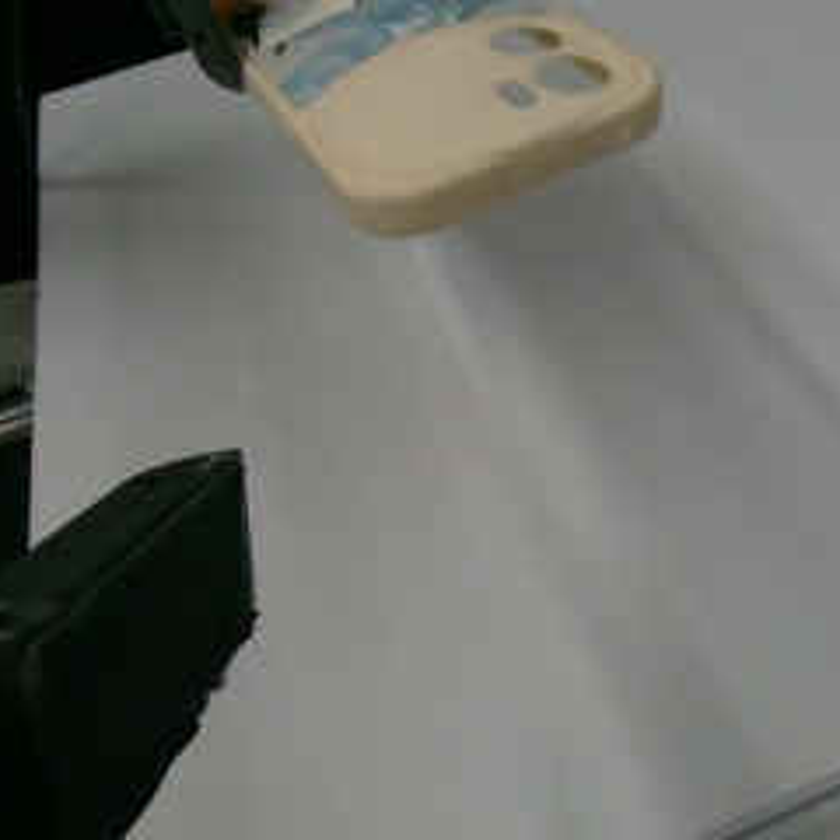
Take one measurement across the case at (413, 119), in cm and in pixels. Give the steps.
Physical span ≈ 9.0 cm
Opposite edges: (278, 119), (656, 119)
Span in pixels = 656 − 278 = 378 px
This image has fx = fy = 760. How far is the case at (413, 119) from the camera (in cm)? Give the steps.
Distance from the camera = focal length × physical span ÷ span in pixels = 760 × 9.0 ÷ 378 = 18.1 cm
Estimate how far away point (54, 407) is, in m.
0.34
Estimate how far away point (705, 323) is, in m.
0.30
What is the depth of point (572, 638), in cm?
23.8
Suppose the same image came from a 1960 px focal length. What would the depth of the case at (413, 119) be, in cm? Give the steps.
Distance from the camera = focal length × physical span ÷ span in pixels = 1960 × 9.0 ÷ 378 = 46.7 cm
